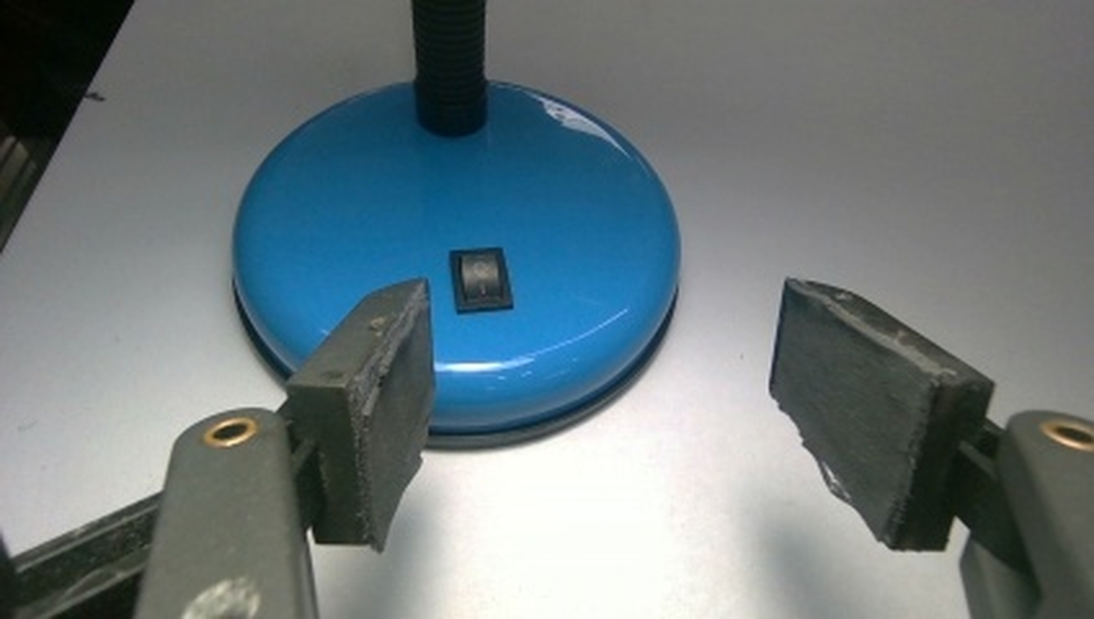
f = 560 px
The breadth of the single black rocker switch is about 0.5 inches.
